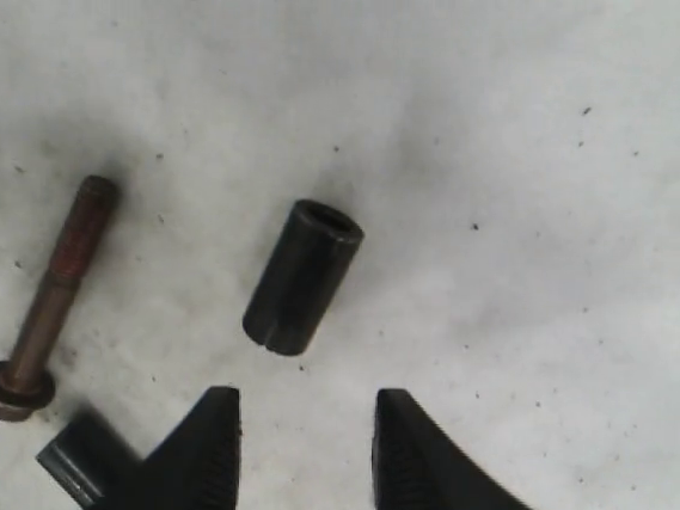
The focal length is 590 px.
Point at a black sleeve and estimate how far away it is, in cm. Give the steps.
Position in the image: (304, 277)
Edge pixels: (265, 347), (334, 209)
Apparent size = √((334 - 265)² + (347 - 209)²) = 154 px
Real size ≈ 3.7 cm
Depth = focal length × real size / apparent size = 590 × 3.7 / 154 = 14.2 cm
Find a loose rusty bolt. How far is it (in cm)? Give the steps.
Position in the image: (47, 297)
Edge pixels: (0, 419), (119, 192)
Apparent size = √((119 - 0)² + (419 - 192)²) = 256 px
Real size ≈ 7.4 cm
Depth = focal length × real size / apparent size = 590 × 7.4 / 256 = 17.1 cm
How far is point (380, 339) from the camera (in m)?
0.152
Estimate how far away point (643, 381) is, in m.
0.140
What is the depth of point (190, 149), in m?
0.148
